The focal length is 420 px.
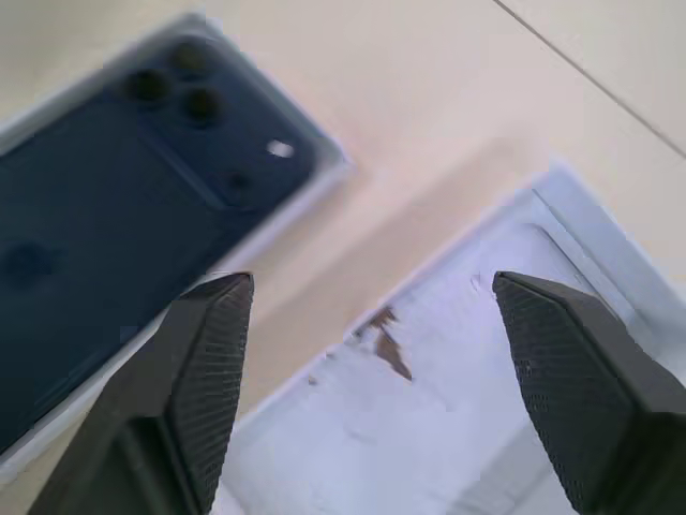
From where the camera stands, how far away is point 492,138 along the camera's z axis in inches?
8.14

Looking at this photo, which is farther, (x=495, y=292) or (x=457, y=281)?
(x=457, y=281)

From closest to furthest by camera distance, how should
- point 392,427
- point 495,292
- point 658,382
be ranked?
point 658,382 < point 495,292 < point 392,427

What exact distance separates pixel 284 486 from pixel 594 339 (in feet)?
0.443

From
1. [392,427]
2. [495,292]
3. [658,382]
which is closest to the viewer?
[658,382]

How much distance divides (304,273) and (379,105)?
8.9 centimetres

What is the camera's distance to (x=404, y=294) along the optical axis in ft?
0.606

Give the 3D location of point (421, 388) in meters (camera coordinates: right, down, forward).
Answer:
(0.036, 0.056, 0.178)

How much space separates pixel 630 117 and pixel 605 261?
0.286 ft

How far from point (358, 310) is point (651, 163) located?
0.174 metres

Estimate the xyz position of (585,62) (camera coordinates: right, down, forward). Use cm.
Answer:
(13.4, -10.5, 22.5)

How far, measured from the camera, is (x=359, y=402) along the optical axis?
0.173 m

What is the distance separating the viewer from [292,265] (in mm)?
180

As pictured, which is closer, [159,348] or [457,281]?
[159,348]

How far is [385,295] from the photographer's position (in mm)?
182

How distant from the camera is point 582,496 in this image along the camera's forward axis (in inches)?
2.70

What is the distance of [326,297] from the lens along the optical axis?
0.593 ft

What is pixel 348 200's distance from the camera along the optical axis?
0.190 meters

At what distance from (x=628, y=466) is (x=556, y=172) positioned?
0.513ft

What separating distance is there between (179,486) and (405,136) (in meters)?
0.175

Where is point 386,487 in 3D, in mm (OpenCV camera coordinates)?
(20, 92, 167)

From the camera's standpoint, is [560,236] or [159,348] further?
[560,236]

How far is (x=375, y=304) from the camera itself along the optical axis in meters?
0.182
